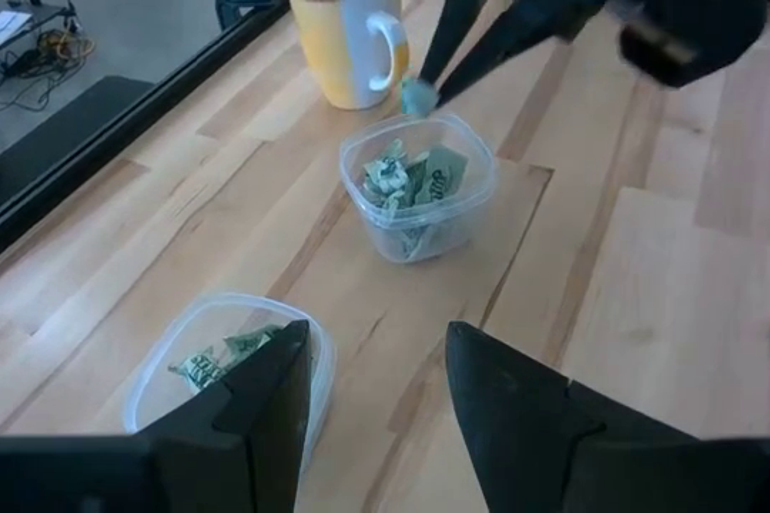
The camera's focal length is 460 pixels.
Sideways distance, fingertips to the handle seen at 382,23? Right by 0.8 in.
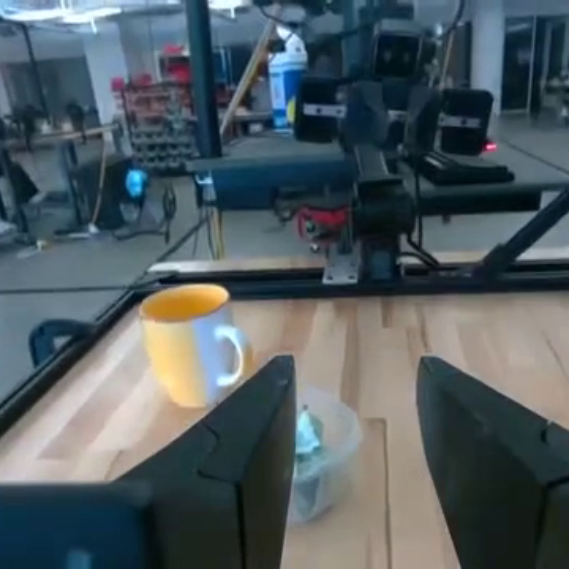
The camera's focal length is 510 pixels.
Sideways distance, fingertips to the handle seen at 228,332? Left by 3.4 in.
